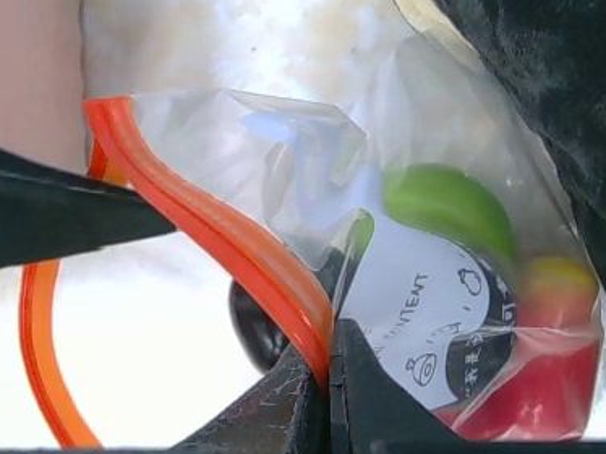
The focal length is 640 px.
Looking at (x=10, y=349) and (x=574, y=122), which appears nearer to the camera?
(x=574, y=122)

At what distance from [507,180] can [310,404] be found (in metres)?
0.251

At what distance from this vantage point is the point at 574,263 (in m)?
0.293

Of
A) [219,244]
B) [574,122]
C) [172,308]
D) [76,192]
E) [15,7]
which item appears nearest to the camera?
[219,244]

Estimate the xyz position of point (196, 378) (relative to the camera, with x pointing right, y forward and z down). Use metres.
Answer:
(-0.066, 0.403, 0.095)

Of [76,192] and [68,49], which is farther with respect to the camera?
[68,49]

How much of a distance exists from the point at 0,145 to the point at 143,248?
0.364 ft

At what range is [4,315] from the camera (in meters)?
0.451

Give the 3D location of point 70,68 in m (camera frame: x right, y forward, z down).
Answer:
(-0.146, 0.412, -0.100)

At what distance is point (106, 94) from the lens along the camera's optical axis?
1.394 ft

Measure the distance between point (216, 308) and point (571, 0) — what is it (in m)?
0.275

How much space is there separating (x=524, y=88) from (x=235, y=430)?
225mm

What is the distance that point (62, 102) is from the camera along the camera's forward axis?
401mm

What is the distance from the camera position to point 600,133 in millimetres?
211

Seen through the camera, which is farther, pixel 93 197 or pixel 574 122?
pixel 574 122

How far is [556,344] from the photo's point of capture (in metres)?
0.261

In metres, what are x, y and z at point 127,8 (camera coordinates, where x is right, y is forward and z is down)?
(-0.113, 0.421, -0.141)

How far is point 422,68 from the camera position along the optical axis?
0.337 metres

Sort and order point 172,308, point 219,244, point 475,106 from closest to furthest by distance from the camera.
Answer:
point 219,244
point 475,106
point 172,308

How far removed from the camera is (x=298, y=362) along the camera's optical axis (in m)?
0.110

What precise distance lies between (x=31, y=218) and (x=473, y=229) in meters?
0.194

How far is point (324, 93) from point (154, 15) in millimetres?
127

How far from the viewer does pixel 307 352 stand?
0.367ft
